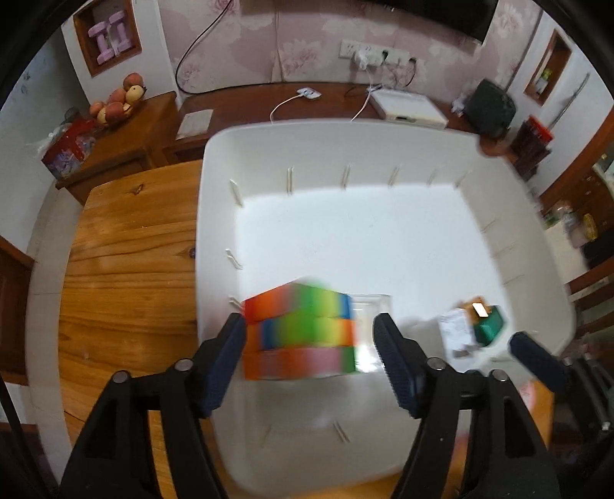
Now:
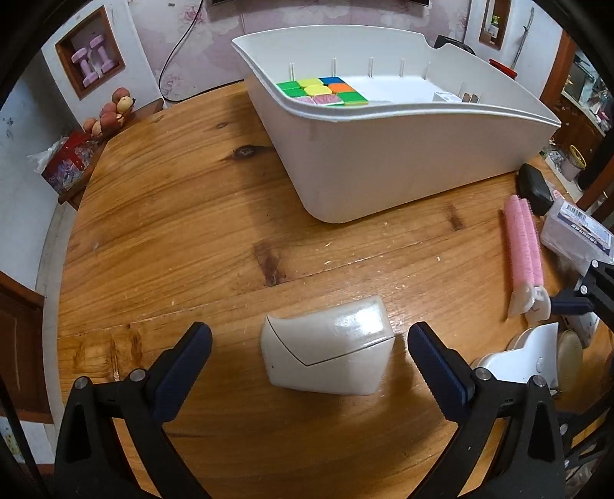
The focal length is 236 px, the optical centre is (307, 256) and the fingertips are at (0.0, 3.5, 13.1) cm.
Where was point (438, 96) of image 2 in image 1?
[444, 332]
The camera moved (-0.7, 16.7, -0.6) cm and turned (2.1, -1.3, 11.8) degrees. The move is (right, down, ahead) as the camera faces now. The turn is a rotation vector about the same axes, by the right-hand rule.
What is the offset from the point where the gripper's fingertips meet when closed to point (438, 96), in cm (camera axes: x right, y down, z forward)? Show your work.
Match in image 1: (444, 332)
Lens distortion: too large to triangulate
Depth ≈ 14.1 cm
Right of the camera ≈ 11.0 cm
Down from the camera ≈ -13.5 cm
Offset = (right, down, depth) − fingertips = (11.0, -13.5, 14.1) − (0.0, 3.5, 13.1) = (11.0, -17.0, 1.0) cm
Would closing now pinch that exact spot? no
